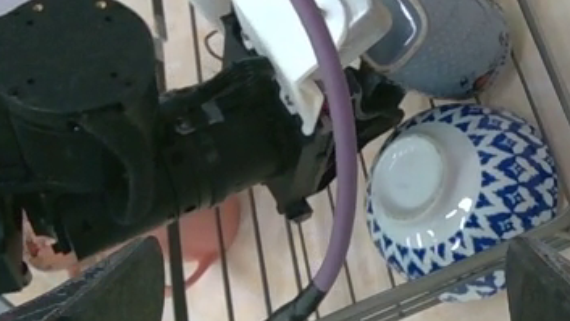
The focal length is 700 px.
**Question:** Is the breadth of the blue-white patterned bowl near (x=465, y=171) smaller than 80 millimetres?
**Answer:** No.

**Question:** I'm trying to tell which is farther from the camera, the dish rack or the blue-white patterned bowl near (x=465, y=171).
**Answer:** The dish rack.

